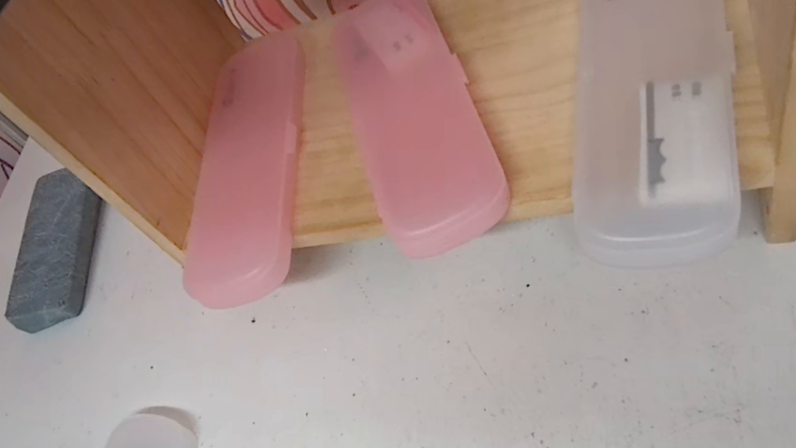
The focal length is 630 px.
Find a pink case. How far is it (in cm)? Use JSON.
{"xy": [423, 141], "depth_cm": 39.0}
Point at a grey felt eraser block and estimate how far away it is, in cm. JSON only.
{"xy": [51, 275], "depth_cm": 58.6}
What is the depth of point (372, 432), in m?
0.406
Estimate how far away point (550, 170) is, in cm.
36.1
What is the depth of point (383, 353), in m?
0.431
